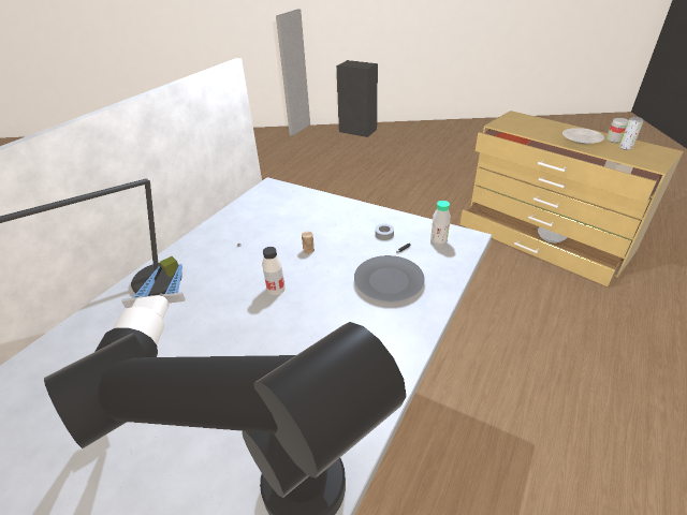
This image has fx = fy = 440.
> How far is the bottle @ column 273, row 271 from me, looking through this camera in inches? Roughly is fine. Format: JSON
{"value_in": 39}
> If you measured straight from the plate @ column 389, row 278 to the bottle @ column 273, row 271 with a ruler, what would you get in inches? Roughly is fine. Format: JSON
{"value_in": 11}
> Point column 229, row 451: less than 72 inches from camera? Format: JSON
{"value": true}
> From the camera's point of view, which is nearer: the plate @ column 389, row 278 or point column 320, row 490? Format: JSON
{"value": "point column 320, row 490"}
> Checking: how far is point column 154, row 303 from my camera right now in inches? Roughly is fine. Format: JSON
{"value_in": 26}
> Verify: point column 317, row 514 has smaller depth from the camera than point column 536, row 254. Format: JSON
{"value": true}
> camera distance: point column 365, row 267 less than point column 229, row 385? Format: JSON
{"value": false}
